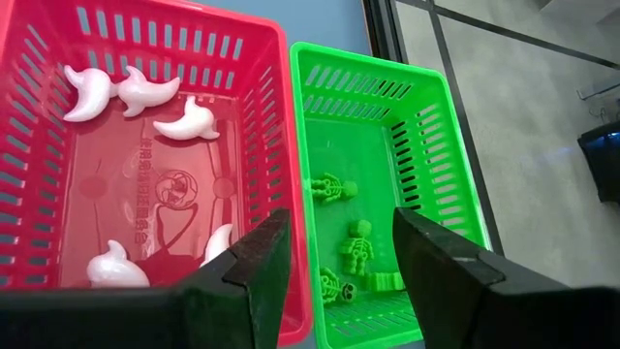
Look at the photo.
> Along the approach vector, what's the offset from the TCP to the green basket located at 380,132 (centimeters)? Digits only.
13.9
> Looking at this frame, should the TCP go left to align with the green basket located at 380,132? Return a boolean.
false
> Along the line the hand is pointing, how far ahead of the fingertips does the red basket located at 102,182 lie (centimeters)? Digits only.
5.0
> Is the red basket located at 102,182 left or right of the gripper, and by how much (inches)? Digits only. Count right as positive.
-4.5
